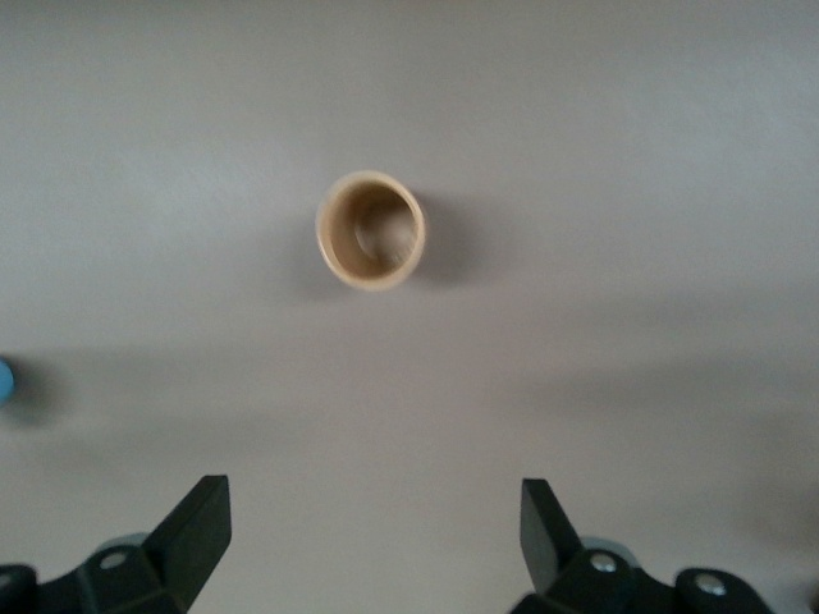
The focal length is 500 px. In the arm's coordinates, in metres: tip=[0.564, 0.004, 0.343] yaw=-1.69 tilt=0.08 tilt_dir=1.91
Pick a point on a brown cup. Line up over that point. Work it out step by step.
Brown cup: at (371, 224)
Going straight down, the gripper lands at: (423, 316)
Error right in the picture ≈ -0.049 m
Error up in the picture ≈ 0.093 m
Picture right, in the arm's axes = (cos(yaw), sin(yaw)) = (cos(-1.69), sin(-1.69)) = (-0.119, -0.993)
Picture up, in the arm's axes = (-sin(yaw), cos(yaw)) = (0.993, -0.119)
Move = error right * picture right + error up * picture up = -0.049 * (-0.119, -0.993) + 0.093 * (0.993, -0.119) = (0.098, 0.038) m
Target = tip + move = (0.564, 0.004) + (0.098, 0.038) = (0.662, 0.042) m
Length of the move = sqrt(0.098^2 + 0.038^2) = 0.105 m
Lined up to begin with (within 0.02 m)? 0.105 >= 0.02, so no
